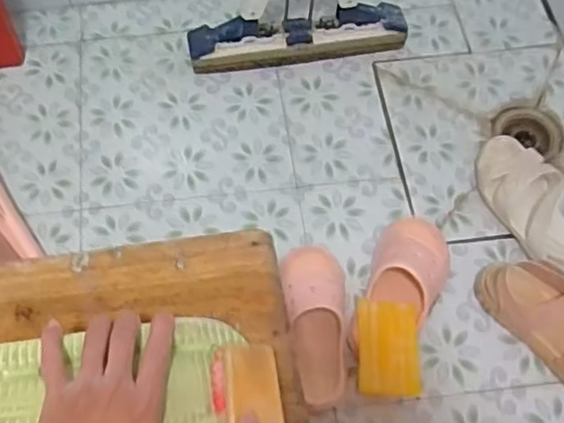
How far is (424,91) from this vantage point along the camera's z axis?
98.0 cm

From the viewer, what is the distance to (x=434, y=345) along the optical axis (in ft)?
2.60

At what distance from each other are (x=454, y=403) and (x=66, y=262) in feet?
1.61

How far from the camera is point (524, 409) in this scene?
76.1 centimetres

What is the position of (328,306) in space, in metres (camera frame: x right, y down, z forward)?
(0.053, 0.112, 0.729)

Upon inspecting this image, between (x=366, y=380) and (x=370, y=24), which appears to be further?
(x=370, y=24)

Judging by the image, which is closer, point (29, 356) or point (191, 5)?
point (29, 356)

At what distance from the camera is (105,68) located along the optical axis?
0.96m

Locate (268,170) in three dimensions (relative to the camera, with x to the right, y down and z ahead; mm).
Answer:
(-21, -59, 890)

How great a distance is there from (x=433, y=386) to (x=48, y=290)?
47.6 cm

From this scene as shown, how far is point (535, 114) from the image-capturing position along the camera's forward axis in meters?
0.99

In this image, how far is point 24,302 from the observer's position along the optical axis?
0.52 meters

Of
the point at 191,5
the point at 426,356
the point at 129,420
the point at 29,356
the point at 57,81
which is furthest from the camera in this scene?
the point at 191,5

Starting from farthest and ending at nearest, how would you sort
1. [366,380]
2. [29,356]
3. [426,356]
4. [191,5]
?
[191,5], [426,356], [366,380], [29,356]

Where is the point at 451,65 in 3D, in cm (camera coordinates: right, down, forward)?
(26.7, -23.3, 100.8)

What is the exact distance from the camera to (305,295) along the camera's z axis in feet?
2.41

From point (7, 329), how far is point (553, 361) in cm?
62.7

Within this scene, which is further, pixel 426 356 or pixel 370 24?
pixel 370 24

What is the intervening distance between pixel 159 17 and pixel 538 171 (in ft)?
2.06

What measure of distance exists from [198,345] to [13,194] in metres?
0.52

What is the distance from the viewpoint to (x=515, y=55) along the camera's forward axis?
1023 mm

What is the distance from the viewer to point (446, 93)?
0.98 m

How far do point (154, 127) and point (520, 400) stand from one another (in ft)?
2.00
